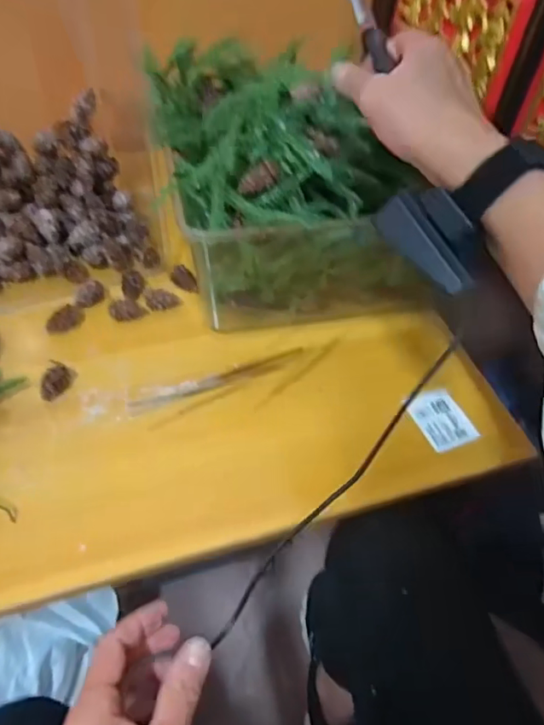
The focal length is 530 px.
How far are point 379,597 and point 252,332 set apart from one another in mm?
278

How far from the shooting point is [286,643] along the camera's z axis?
2.669 ft

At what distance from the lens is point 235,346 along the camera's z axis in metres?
0.540

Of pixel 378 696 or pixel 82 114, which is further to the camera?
pixel 82 114

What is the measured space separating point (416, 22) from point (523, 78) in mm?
208

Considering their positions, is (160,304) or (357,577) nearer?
(357,577)

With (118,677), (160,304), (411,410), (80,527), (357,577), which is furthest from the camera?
(160,304)

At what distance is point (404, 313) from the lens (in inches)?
21.54

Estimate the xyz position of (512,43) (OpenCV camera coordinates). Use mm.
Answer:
(213, -283, 469)

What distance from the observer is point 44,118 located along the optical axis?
25.93 inches

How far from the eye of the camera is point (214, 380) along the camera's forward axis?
19.85 inches

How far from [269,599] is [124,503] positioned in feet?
1.637

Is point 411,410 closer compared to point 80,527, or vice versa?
point 80,527

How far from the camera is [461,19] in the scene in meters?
0.528

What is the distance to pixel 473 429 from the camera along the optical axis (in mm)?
490

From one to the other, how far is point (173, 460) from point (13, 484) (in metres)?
0.127

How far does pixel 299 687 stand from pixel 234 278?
0.638m

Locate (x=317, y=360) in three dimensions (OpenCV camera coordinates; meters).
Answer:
(0.045, -0.002, 0.527)

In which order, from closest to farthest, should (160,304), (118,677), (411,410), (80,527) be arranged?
(118,677), (80,527), (411,410), (160,304)

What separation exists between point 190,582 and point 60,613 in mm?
250

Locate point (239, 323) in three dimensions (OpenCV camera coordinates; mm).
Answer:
(-35, -41, 558)

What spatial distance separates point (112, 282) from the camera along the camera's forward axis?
1.938 ft

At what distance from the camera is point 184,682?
0.952ft
